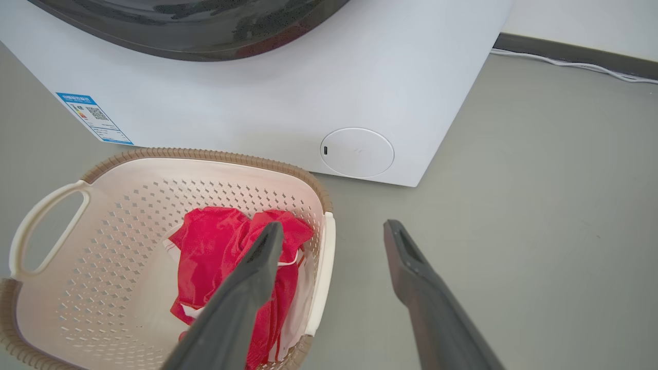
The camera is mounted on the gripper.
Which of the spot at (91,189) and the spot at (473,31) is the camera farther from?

the spot at (91,189)

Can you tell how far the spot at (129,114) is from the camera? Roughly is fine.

39 cm

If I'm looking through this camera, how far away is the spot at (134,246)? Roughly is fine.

33 cm

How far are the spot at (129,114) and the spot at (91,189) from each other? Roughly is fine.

18 cm

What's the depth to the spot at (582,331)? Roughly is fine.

30 cm

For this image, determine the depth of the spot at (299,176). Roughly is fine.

28 cm

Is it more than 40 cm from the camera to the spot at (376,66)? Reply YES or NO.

NO

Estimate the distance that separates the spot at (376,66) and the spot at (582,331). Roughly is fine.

41 cm

